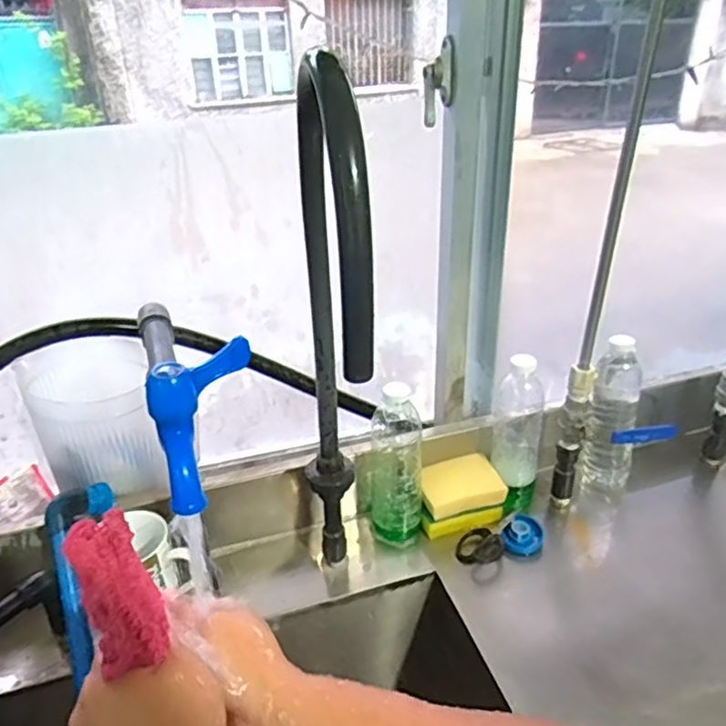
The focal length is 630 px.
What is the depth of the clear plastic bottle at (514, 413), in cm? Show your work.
Endpoints: (525, 353), (509, 487)
True span: about 17.2 cm
Apparent span = sqrt((525 - 509)^2 + (487 - 353)^2) = 135 px
Depth = focal length * true span / apparent span = 630 * 17.2 / 135 = 80.3 cm
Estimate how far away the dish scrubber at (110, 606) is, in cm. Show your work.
Endpoints: (91, 518), (136, 671)
True span: about 8.7 cm
Apparent span = sqrt((136 - 91)^2 + (671 - 518)^2) = 159 px
Depth = focal length * true span / apparent span = 630 * 8.7 / 159 = 34.5 cm
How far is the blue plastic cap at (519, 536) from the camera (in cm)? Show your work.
Endpoints: (522, 513), (522, 557)
True span: about 5.4 cm
Apparent span = 557 - 513 = 44 px
Depth = focal length * true span / apparent span = 630 * 5.4 / 44 = 77.3 cm
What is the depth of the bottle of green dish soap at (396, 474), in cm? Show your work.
Endpoints: (396, 380), (395, 548)
True span: about 20.3 cm
Apparent span = sqrt((396 - 395)^2 + (548 - 380)^2) = 168 px
Depth = focal length * true span / apparent span = 630 * 20.3 / 168 = 76.1 cm
